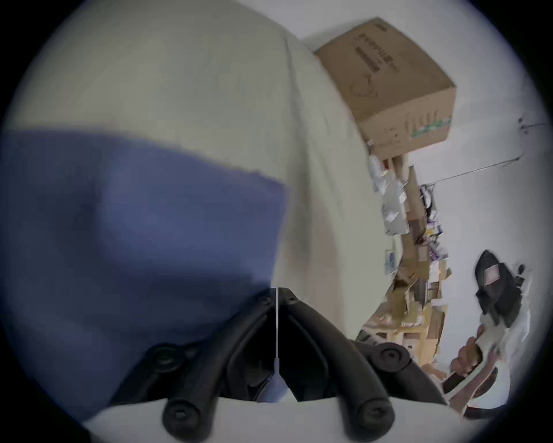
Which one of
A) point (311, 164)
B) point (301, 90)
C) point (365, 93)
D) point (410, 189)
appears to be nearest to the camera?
point (311, 164)

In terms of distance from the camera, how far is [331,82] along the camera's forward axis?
1.368 ft

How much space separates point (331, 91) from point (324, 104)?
0.17 metres

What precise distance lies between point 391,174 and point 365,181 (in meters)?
0.35

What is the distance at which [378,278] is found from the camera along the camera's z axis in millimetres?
342

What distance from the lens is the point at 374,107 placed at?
0.45 m

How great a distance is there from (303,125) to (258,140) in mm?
91

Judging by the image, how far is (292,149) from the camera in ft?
0.49

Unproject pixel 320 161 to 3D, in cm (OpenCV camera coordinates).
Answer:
(5.5, -7.6, 19.3)

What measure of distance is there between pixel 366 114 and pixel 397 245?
1.884ft

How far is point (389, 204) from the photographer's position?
542mm

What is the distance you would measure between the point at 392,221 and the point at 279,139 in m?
0.60

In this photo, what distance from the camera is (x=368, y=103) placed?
46.7 cm

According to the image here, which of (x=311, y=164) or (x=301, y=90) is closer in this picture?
(x=311, y=164)

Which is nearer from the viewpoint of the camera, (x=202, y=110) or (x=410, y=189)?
(x=202, y=110)

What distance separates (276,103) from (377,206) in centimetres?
41.3

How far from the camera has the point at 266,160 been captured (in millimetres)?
126

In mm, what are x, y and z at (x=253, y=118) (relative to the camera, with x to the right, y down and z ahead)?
(-20, -87, 119)

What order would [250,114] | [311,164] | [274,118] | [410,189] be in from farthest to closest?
1. [410,189]
2. [311,164]
3. [274,118]
4. [250,114]

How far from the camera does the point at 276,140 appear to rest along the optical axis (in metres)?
0.14

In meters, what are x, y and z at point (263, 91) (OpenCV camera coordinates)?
(-0.014, -0.134, 0.134)

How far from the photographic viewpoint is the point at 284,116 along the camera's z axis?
151 millimetres

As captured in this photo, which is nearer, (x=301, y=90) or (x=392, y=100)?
(x=301, y=90)
